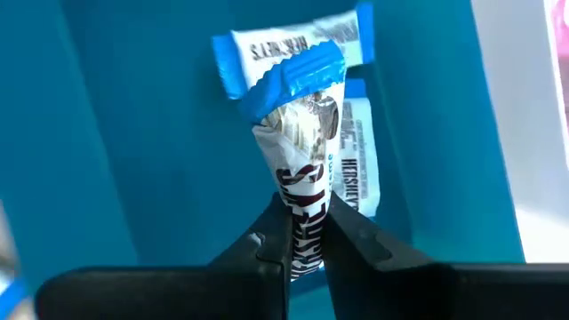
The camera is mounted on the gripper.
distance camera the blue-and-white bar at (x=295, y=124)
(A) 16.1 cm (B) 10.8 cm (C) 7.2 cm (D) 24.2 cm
C
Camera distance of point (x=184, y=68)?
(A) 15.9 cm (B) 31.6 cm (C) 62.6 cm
A
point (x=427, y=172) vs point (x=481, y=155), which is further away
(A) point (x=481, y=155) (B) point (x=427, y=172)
B
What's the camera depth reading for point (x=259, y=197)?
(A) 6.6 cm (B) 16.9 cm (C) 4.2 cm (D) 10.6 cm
B
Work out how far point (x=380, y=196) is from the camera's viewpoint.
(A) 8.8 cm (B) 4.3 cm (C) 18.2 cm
C
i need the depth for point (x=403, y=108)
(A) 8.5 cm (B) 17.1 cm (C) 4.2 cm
B
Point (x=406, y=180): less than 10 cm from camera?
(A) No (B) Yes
A
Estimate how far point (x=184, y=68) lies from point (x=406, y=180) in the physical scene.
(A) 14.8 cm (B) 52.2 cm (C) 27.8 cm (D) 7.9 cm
A
